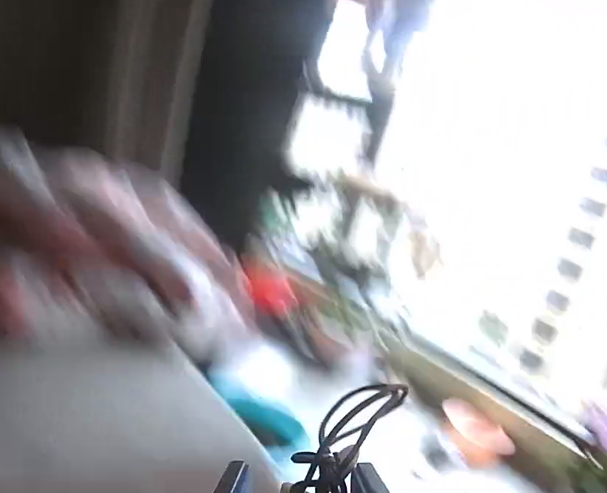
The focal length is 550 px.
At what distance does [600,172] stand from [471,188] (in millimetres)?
637

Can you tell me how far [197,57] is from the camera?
0.821 m

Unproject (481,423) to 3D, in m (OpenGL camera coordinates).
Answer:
(0.732, -0.703, -2.105)

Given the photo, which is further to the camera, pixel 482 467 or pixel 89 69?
pixel 482 467

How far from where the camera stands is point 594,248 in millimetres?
2160

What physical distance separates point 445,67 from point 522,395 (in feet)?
5.187

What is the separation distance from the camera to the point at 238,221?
1078 mm

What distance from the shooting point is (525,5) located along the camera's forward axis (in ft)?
7.351

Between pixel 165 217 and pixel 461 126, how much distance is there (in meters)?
2.193

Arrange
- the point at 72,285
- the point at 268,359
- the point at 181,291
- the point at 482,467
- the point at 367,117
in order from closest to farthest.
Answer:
the point at 72,285 < the point at 181,291 < the point at 482,467 < the point at 268,359 < the point at 367,117

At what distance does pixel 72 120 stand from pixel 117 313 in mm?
495

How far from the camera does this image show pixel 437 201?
266.1cm

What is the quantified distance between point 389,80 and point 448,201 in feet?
2.308

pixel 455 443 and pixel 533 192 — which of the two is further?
pixel 533 192

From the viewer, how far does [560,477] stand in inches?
72.44

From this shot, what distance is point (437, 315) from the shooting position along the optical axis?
266.0 centimetres

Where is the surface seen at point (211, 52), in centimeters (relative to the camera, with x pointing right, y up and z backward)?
(-14.9, 32.7, -88.4)

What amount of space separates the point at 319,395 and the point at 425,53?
1.706 m

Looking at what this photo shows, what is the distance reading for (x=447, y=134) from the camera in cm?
263.2

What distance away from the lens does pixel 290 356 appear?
2.395m

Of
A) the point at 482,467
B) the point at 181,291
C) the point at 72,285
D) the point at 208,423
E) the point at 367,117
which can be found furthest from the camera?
the point at 367,117

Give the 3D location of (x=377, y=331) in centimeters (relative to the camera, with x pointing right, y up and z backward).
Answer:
(34.8, -39.5, -258.2)

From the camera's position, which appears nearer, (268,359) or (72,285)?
(72,285)
